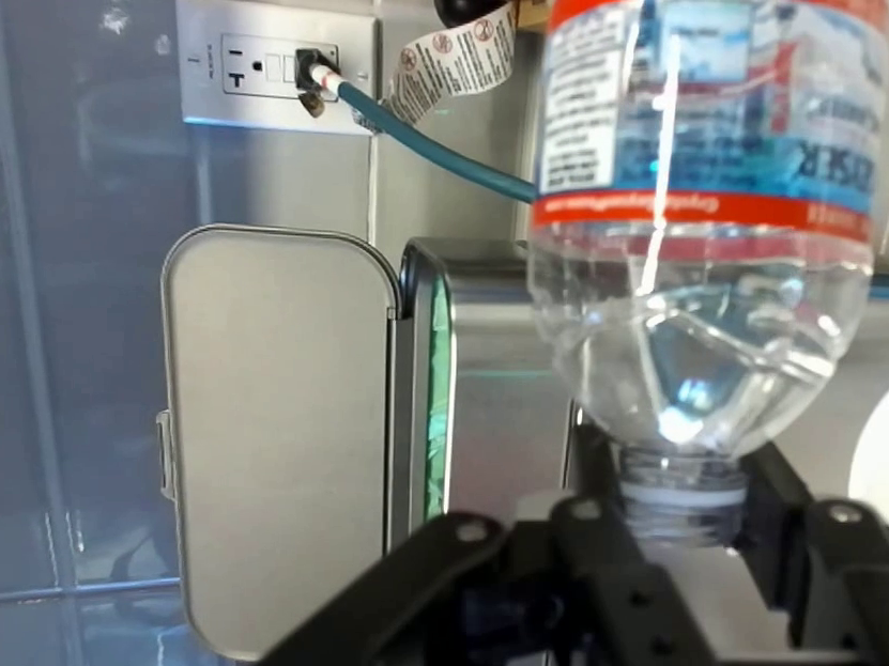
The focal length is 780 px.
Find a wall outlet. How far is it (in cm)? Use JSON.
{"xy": [244, 35], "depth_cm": 44.8}
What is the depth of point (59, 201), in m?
0.459
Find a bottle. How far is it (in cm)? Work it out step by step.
Pixel: (701, 265)
Endpoints: (532, 252), (870, 277)
Size in pixels = √((870 - 532)² + (277 - 252)²) = 339 px
Physical size ≈ 6.3 cm
Distance from the camera = focal length × physical size / size in pixels = 780 × 6.3 / 339 = 14.5 cm
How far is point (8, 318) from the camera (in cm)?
47.4
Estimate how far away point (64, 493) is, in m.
0.523
